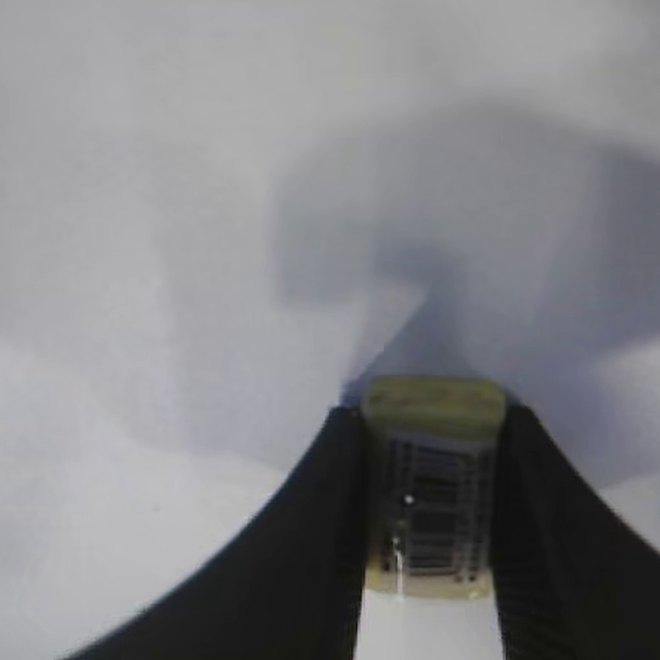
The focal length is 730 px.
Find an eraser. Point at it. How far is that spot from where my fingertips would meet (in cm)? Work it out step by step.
Where the fingertips would meet: pixel (426, 429), depth ~ 12.1 cm
Eraser: pixel (430, 499), depth ~ 10.8 cm
Forward = object depth - fingertip depth = 10.8 - 12.1 = -1.3 cm
Right of the fingertips ~ 0.1 cm
Down from the fingertips ~ 0.8 cm
Distance = sqrt(forward**2 + right**2 + down**2) = sqrt((-1.3)**2 + 0.1**2 + 0.8**2) = 1.5 cm
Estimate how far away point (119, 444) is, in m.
0.12
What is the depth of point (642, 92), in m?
0.10
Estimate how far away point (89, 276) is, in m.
0.11
